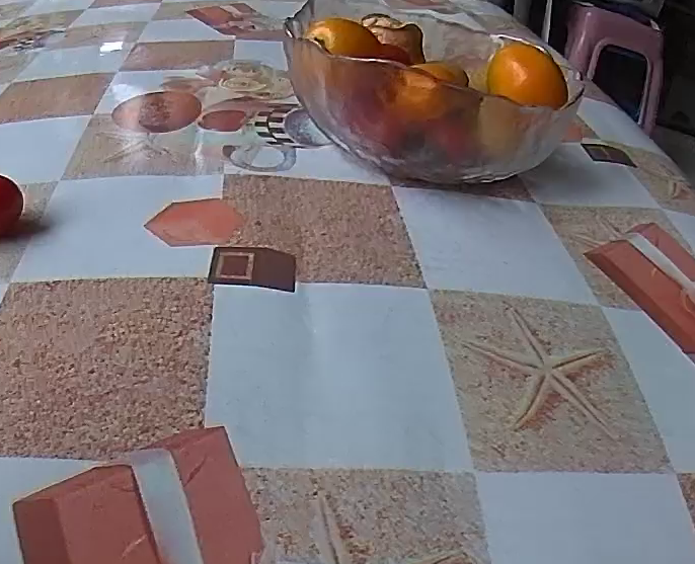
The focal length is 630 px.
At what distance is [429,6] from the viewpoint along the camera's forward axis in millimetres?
524

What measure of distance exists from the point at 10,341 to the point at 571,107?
0.216m

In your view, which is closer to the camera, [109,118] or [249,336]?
[249,336]

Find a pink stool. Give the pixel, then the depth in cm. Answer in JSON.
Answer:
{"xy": [611, 24], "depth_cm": 146.5}

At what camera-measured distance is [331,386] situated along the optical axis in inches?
6.11

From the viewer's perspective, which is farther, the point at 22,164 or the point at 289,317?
the point at 22,164

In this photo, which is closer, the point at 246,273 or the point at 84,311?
the point at 84,311

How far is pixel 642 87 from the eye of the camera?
1.590 meters

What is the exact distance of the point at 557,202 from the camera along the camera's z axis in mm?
256

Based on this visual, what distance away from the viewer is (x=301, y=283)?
0.611 feet

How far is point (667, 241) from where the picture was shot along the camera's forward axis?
241 mm

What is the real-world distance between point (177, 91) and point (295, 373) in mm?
204

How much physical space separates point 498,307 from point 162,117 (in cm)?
17.6

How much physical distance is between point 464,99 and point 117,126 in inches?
6.05

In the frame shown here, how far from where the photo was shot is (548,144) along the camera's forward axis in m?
0.241

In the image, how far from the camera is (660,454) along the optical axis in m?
0.154

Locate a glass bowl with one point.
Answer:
(433, 163)

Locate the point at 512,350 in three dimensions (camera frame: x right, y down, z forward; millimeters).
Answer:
(48, 18, 176)

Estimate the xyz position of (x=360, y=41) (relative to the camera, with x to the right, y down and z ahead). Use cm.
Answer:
(0.8, -9.7, 23.7)
